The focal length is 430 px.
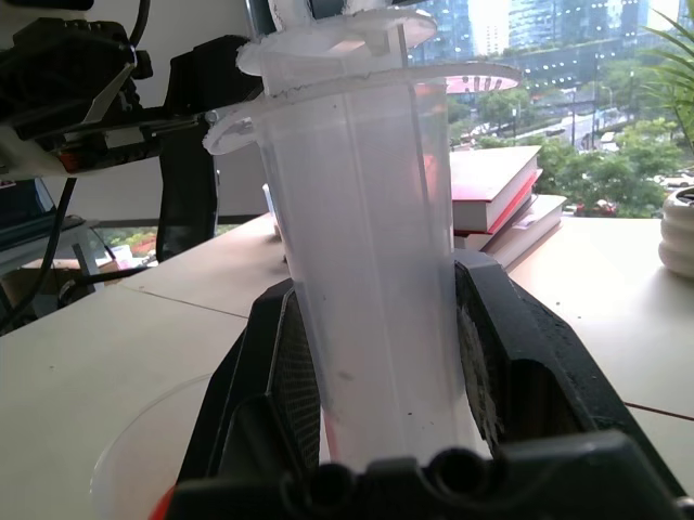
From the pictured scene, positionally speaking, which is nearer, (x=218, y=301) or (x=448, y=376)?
(x=448, y=376)

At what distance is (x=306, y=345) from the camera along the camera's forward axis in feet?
0.305

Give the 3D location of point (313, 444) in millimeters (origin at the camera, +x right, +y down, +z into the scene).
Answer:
(-5, 35, 80)

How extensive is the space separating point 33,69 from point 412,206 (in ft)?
0.506

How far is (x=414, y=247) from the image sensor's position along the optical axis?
0.261 ft

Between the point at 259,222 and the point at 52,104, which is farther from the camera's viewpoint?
the point at 259,222

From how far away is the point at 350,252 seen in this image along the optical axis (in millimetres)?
80

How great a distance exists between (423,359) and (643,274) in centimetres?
44.4

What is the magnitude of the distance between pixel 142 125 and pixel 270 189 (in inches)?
5.42

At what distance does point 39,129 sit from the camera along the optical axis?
0.163 m

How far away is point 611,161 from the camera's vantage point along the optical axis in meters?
1.022

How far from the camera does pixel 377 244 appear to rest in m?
0.079

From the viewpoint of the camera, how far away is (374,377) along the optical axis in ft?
0.294

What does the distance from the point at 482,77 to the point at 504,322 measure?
0.045 m

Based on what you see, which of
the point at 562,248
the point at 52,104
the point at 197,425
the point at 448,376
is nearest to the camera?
the point at 197,425

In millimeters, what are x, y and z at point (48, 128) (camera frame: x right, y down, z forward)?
(-113, -50, 162)

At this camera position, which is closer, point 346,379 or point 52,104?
point 346,379

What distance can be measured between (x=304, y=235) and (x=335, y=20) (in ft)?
0.126

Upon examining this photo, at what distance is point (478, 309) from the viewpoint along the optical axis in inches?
2.89

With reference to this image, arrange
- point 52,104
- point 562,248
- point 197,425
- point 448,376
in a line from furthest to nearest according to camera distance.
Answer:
1. point 562,248
2. point 52,104
3. point 448,376
4. point 197,425

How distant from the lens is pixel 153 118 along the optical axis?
195 millimetres

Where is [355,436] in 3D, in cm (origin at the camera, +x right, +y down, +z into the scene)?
(0.3, 3.9, 9.5)

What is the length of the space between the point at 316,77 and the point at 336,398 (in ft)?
0.216
